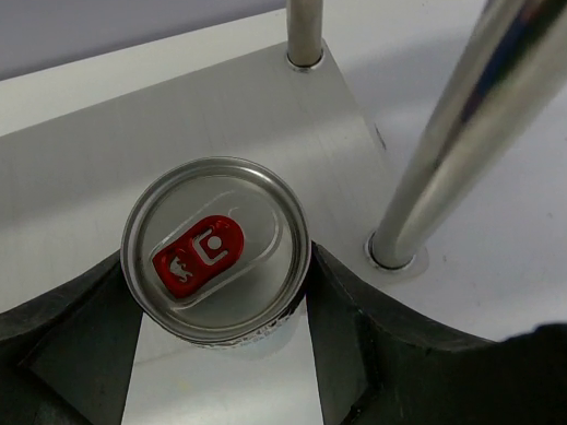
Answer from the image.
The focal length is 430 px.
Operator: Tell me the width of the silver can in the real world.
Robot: 5 centimetres
